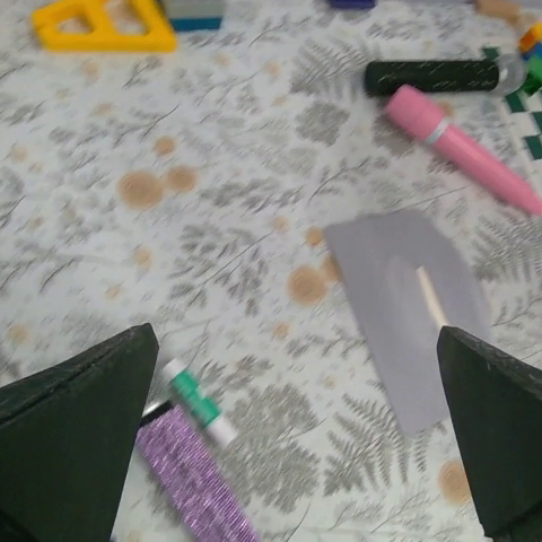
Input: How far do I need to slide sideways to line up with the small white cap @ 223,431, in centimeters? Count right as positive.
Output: -6.1
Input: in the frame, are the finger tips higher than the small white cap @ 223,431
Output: yes
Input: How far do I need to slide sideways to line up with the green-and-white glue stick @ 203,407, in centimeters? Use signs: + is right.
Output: -7.6
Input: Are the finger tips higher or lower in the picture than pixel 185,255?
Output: lower
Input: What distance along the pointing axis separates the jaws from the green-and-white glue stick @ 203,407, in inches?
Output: 3.5
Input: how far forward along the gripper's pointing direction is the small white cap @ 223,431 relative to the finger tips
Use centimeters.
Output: 7.4
